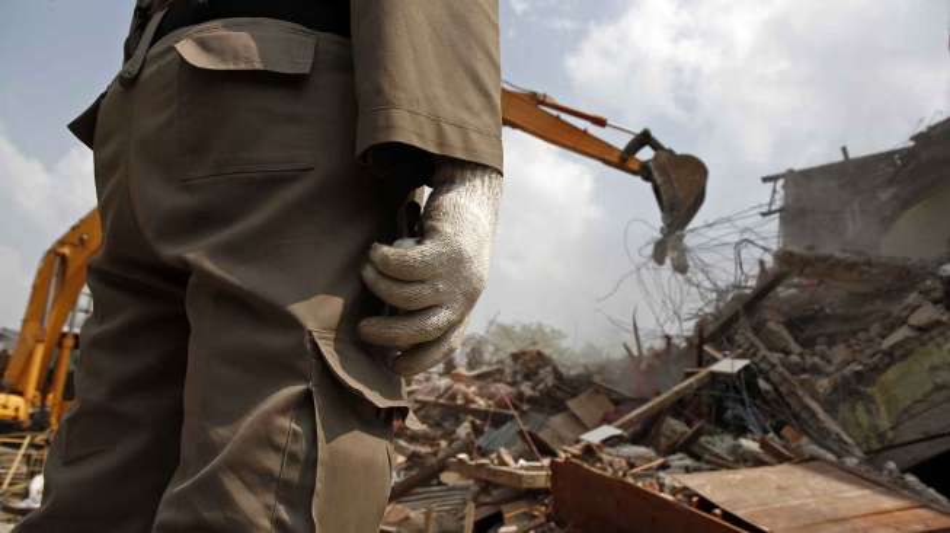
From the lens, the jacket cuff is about 72.5 cm away.
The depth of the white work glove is 71.5 cm.
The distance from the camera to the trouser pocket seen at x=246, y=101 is 72.7 cm.
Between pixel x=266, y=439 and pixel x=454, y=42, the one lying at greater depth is pixel x=454, y=42.
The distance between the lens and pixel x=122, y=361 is 79.9 cm.
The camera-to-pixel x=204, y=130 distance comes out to 73.0 cm.
